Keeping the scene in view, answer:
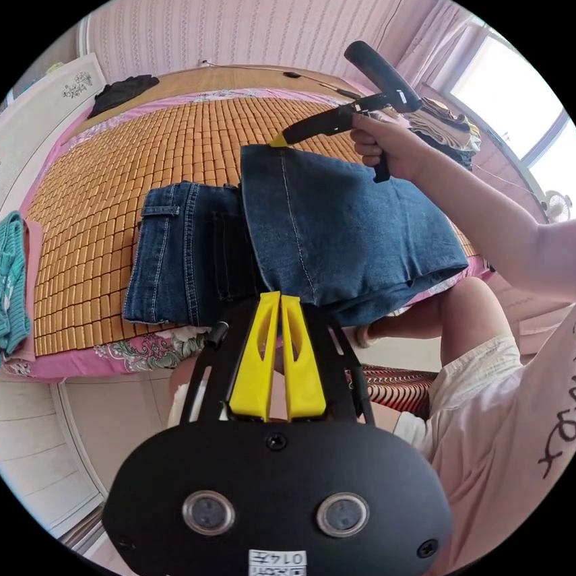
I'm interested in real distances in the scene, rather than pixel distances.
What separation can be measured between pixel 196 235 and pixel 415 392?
549 millimetres

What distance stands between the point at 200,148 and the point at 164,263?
0.43m

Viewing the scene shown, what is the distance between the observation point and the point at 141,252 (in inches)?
9.78

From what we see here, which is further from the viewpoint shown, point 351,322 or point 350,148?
point 350,148

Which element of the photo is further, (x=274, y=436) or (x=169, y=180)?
(x=169, y=180)

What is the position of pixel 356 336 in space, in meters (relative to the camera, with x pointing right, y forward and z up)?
(0.388, 1.008, -0.271)

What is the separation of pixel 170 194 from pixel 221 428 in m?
0.36

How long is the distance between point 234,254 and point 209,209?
100 mm

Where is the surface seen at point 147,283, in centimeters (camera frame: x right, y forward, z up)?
(-21.1, 23.8, 0.7)

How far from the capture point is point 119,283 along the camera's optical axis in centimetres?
28.5

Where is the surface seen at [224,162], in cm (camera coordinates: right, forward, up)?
(-17.5, 44.1, 34.9)

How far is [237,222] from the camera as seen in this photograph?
12.32 inches

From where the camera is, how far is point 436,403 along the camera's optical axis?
29.1cm

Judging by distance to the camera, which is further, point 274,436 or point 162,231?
point 162,231

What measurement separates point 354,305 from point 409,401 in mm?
267

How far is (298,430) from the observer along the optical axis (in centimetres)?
4.8

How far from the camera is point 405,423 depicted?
0.746ft

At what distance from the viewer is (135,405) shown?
66.8cm

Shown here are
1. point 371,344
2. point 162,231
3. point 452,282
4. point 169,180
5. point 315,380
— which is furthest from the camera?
point 371,344

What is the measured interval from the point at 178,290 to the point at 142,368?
19.8 cm

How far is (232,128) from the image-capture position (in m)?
0.51

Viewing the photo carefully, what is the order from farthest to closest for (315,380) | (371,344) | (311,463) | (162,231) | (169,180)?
(371,344), (169,180), (162,231), (315,380), (311,463)

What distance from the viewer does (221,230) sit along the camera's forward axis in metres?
0.30
